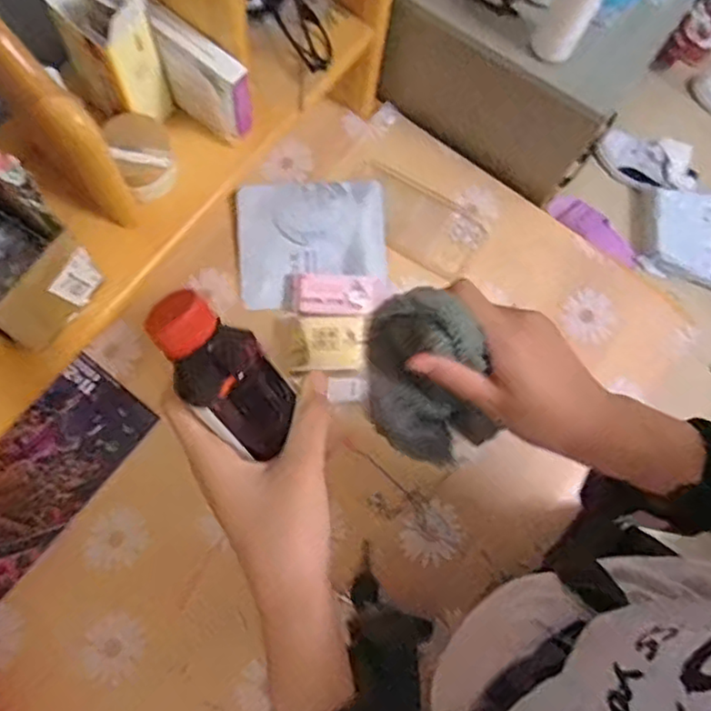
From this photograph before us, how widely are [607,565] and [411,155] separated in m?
0.461

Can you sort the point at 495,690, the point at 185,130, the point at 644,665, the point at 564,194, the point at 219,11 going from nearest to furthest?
1. the point at 644,665
2. the point at 495,690
3. the point at 219,11
4. the point at 185,130
5. the point at 564,194

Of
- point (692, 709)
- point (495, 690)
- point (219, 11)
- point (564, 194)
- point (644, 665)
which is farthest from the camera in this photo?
point (564, 194)

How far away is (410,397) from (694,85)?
157.1cm

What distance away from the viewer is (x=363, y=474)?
615mm

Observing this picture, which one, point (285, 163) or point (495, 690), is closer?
point (495, 690)

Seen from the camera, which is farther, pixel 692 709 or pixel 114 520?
pixel 114 520

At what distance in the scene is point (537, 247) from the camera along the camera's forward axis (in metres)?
0.697

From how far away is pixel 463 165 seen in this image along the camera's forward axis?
28.13 inches

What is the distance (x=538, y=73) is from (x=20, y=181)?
45.4 centimetres

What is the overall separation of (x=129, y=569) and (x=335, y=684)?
35.6cm

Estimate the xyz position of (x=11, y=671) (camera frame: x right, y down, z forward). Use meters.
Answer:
(-0.302, 0.276, 0.536)

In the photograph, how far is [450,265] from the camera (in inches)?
26.62

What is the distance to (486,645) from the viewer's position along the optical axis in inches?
16.64

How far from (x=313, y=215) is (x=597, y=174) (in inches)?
42.12

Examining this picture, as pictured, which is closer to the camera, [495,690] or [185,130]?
[495,690]

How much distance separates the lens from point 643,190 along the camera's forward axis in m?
1.499

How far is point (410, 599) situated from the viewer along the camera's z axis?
0.597 metres

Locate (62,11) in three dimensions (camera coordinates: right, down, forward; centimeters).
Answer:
(-21.5, -25.2, 44.4)

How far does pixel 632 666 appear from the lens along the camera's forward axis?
11.86 inches

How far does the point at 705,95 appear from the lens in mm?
1586

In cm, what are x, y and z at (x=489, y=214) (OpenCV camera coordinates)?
(14.3, -15.5, 70.3)

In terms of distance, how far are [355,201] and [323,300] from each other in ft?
0.380
